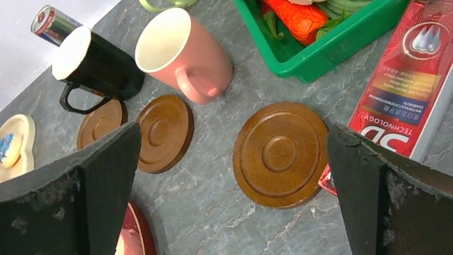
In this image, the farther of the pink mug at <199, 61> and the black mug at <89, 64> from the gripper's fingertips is the black mug.
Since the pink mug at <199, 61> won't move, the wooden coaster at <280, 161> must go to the left in the image to meet it.
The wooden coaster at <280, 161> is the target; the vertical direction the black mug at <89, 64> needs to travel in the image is down.
